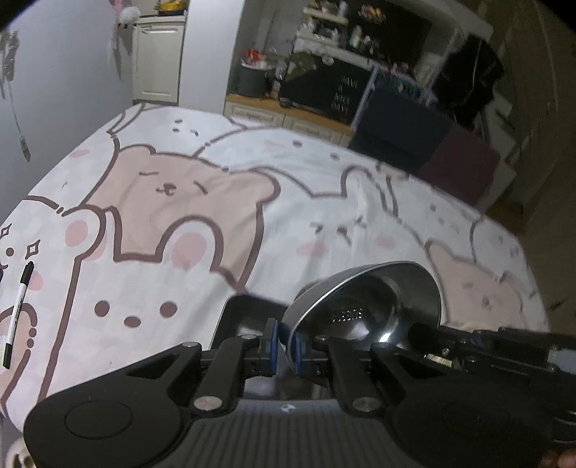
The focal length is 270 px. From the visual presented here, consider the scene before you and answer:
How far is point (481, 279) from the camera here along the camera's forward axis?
1.487 feet

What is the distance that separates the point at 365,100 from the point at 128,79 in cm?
161.2

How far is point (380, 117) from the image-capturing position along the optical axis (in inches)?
39.87

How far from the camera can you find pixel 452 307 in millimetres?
386

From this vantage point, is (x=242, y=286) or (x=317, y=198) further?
(x=317, y=198)

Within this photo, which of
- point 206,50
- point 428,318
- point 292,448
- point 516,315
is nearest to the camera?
point 292,448

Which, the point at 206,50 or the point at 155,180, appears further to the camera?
the point at 206,50

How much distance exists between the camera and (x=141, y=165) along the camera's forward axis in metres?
0.40

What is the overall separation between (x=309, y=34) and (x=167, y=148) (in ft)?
5.72

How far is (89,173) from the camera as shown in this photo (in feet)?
1.19

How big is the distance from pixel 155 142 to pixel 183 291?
1.126 ft

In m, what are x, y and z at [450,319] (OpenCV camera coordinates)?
(0.264, 0.091, 0.371)

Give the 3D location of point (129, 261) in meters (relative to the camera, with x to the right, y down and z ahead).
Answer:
(-0.199, -0.003, 0.297)

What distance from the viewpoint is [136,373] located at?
0.238 feet

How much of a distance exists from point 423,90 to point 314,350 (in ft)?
7.06

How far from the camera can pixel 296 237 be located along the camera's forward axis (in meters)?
0.39

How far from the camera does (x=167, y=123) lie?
0.50m

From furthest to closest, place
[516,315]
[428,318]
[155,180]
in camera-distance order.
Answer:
[516,315] > [155,180] > [428,318]

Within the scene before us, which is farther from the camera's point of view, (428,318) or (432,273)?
(432,273)

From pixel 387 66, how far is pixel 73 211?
205.7 centimetres

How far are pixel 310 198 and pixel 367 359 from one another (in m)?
0.39

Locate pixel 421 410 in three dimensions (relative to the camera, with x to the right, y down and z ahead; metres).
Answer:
(0.033, 0.036, 0.052)

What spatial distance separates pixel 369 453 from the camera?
4.3 centimetres
